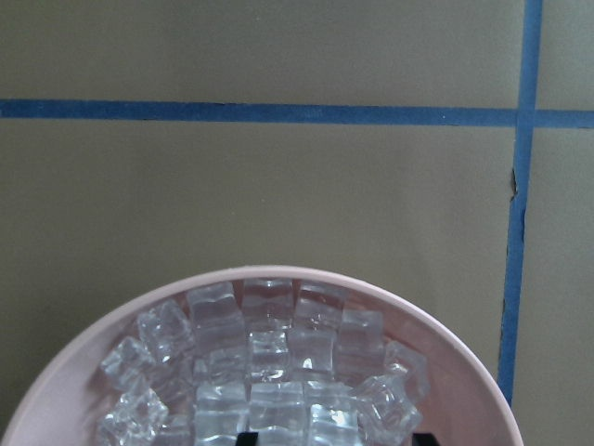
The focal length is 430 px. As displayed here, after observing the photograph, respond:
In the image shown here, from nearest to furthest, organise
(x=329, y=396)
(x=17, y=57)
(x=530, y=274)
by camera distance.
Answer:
(x=329, y=396) → (x=17, y=57) → (x=530, y=274)

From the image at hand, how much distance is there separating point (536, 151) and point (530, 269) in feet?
0.228

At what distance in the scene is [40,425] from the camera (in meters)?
0.165

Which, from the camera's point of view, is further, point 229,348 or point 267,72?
point 267,72

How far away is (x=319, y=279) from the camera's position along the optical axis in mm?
150

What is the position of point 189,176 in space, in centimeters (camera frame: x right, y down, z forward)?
(-6.0, -2.5, 23.8)

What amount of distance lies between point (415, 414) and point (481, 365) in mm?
60

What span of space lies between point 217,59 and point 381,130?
0.098 meters

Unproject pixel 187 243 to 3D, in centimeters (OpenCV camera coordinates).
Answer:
(-6.3, 1.3, 24.2)

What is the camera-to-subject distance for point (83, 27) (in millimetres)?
226

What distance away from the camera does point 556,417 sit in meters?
0.268

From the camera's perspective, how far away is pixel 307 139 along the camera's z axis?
239 millimetres

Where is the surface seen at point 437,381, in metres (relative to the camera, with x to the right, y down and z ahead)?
(0.067, 0.077, 0.205)

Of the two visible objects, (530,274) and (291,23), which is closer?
(291,23)

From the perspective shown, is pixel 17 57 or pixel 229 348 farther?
pixel 17 57

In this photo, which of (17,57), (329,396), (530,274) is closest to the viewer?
(329,396)

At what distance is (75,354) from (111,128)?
0.424 ft

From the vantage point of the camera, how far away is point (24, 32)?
0.737 ft

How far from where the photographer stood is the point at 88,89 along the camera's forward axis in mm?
230

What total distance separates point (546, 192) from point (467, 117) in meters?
0.065

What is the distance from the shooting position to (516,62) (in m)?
0.240

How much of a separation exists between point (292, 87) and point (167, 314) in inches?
5.31

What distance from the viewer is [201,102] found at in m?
0.234
